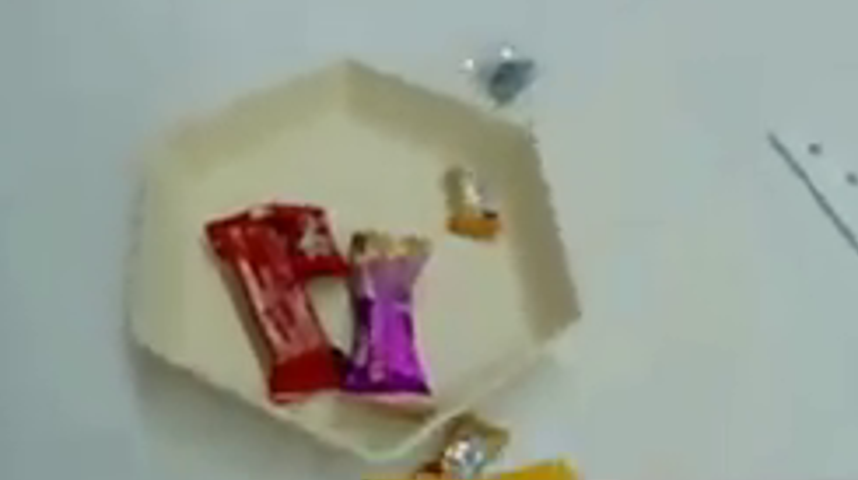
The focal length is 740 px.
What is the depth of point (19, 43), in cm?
39.7
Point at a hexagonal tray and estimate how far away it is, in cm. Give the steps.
Position in the image: (194, 278)
Edge pixels: (146, 183), (558, 332)
Span in the image = √((558 - 146)² + (332 - 183)²) = 438 px
Real span ≈ 20.9 cm
Depth = focal length · real span / span in the image = 740 · 20.9 / 438 = 35.3 cm
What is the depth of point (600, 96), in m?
0.47
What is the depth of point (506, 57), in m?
0.47
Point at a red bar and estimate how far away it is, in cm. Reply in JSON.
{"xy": [278, 292], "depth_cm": 31.8}
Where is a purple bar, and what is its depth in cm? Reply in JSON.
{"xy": [390, 320], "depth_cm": 31.6}
